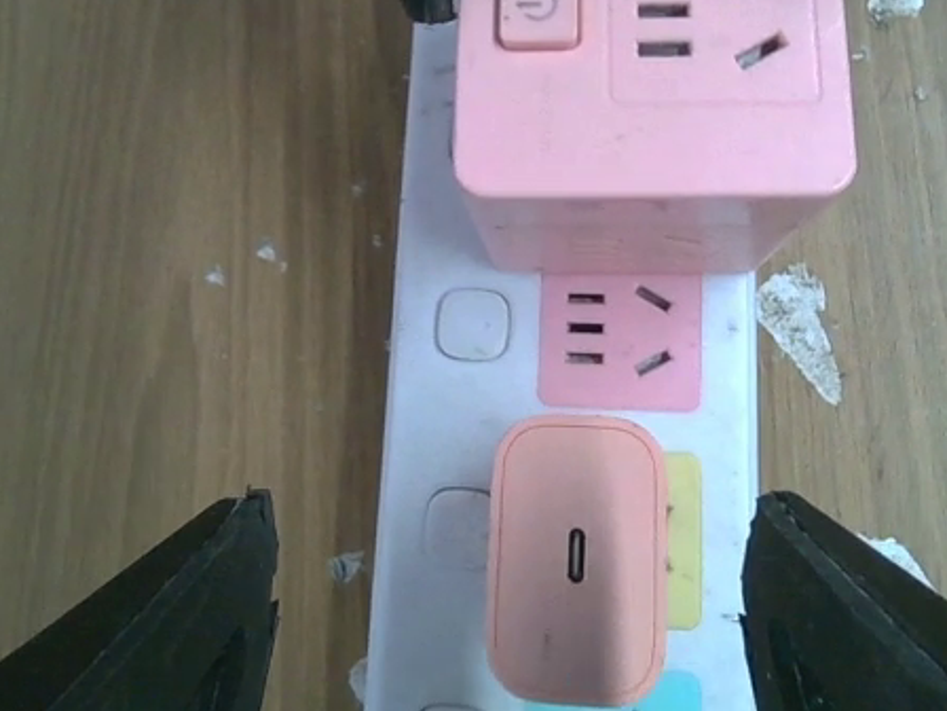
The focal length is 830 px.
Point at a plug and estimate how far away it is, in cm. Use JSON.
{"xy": [656, 123], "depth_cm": 12.1}
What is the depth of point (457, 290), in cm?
17.9
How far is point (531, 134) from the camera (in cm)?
12.3
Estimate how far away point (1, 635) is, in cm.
20.3
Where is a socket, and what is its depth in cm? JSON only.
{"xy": [618, 335], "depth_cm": 17.4}
